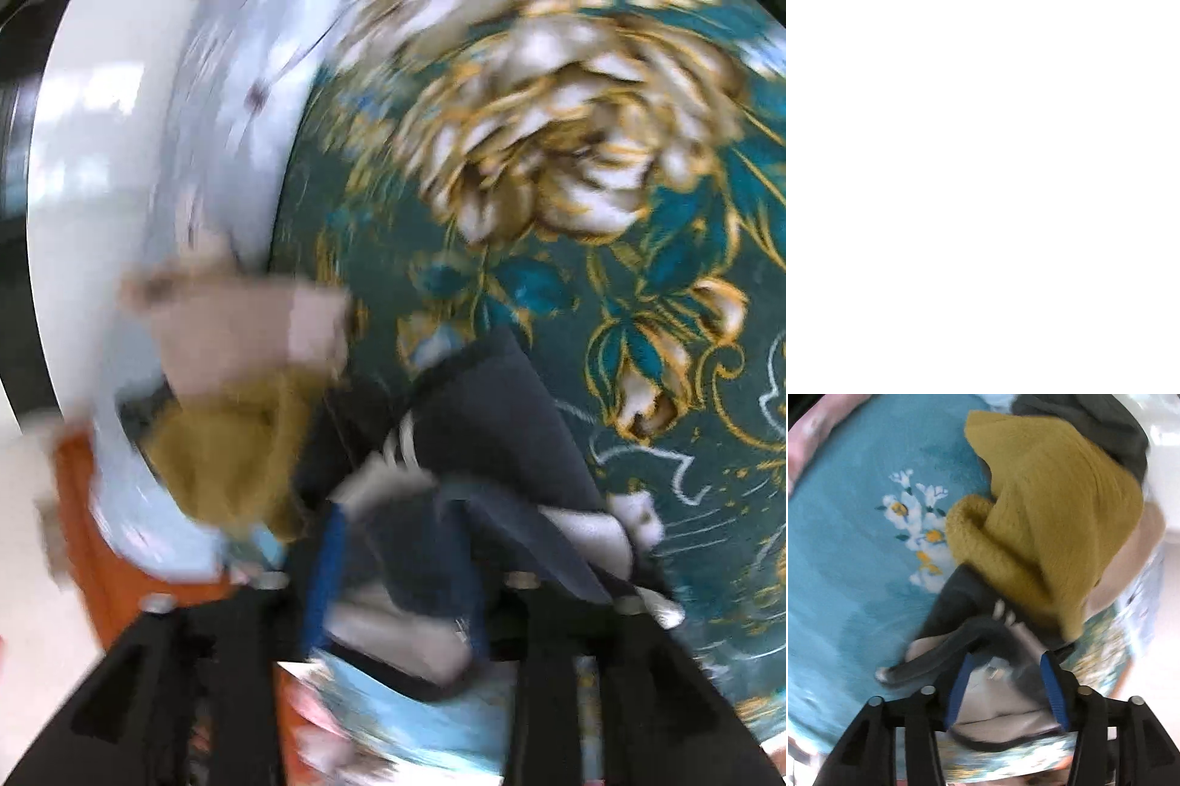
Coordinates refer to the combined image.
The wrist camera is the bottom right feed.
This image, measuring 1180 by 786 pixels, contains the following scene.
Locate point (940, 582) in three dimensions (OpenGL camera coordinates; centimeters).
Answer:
(-6.4, 1.1, -26.3)

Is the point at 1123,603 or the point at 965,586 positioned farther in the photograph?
the point at 1123,603

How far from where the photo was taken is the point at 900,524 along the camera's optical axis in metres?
0.22

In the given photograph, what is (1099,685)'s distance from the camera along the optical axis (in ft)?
2.12

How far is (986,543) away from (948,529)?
5.7 centimetres

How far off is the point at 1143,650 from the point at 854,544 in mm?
1298

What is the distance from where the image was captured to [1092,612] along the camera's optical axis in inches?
15.59

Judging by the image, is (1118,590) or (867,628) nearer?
(867,628)

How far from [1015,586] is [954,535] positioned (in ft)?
0.34

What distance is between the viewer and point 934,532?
0.814 feet

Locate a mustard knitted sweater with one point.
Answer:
[1049, 514]

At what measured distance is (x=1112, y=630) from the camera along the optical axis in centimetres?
56.5

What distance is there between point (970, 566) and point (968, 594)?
0.04m

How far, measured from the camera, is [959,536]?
231mm

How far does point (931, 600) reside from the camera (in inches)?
10.25

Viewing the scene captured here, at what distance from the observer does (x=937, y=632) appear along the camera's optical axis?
0.763ft

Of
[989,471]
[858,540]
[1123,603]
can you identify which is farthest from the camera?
[1123,603]

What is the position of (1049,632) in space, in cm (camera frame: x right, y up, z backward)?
(10.2, -6.7, -27.1)
